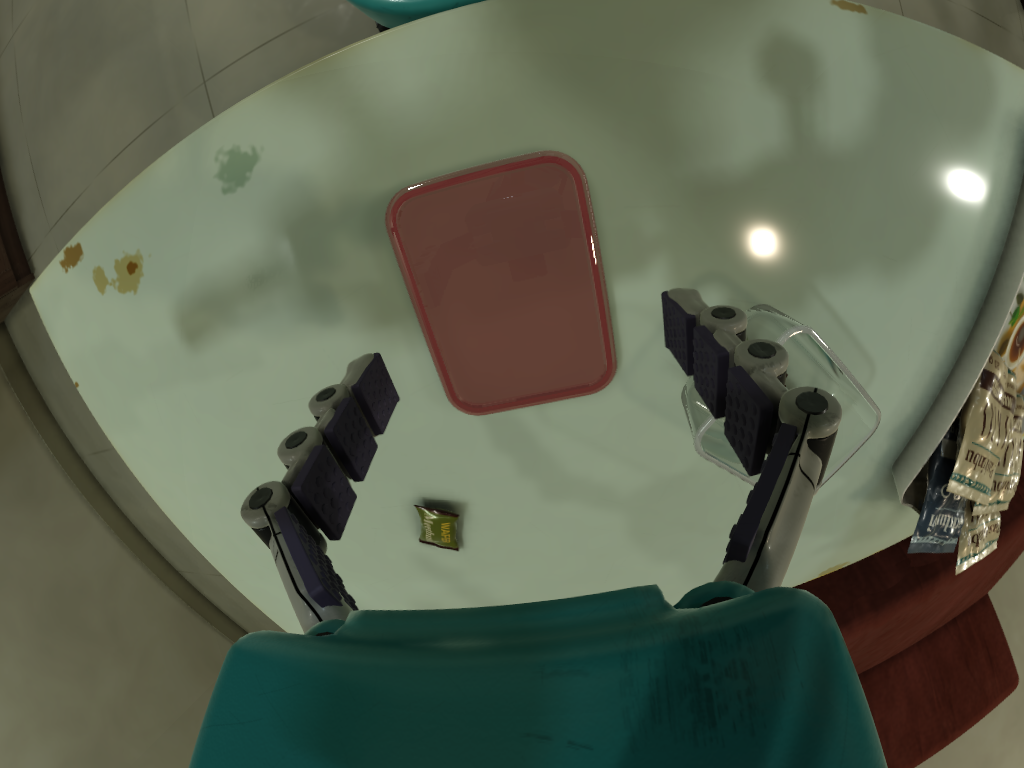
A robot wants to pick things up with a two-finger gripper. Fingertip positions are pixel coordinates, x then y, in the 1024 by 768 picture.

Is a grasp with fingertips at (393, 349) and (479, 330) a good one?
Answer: Yes

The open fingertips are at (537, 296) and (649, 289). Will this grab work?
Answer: Yes

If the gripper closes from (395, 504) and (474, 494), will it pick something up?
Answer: No

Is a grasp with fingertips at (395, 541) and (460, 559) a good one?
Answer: No

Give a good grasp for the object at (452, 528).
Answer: [[396, 516], [482, 527]]

